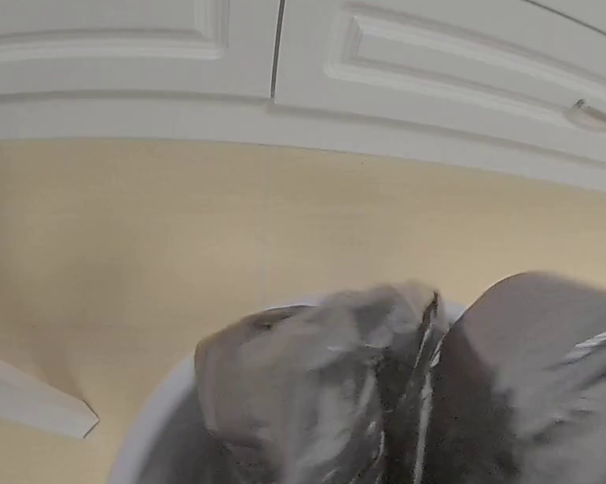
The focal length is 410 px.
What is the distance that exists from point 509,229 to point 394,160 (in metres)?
0.185

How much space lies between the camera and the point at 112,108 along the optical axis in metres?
0.478

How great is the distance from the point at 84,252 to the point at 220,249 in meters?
0.150

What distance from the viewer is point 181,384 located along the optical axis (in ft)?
0.508

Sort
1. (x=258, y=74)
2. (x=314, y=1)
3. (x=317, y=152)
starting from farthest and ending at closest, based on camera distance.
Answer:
(x=317, y=152) > (x=258, y=74) > (x=314, y=1)

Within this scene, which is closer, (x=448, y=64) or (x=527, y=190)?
(x=448, y=64)

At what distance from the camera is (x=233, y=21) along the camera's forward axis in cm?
37.9

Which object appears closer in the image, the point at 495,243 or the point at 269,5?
the point at 269,5

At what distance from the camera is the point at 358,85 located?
0.436 m

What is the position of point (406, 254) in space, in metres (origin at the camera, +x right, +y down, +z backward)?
(0.121, 0.014, -0.476)

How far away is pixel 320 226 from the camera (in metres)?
0.486

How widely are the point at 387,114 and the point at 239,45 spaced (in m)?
0.181

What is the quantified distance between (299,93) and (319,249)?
173 millimetres

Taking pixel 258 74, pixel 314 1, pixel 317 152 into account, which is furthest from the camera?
pixel 317 152

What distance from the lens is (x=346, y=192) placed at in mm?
515

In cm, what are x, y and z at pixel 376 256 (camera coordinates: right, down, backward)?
(8.3, 1.6, -47.2)

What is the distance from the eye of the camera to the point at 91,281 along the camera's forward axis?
17.08 inches

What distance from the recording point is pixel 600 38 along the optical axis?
330 millimetres

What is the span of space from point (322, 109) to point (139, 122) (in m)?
0.218

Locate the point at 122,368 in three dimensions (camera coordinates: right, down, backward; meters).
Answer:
(-0.180, 0.114, -0.391)

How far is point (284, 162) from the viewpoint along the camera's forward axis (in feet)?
1.737

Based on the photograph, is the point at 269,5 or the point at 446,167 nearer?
the point at 269,5

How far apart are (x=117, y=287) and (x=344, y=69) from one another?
32.1cm
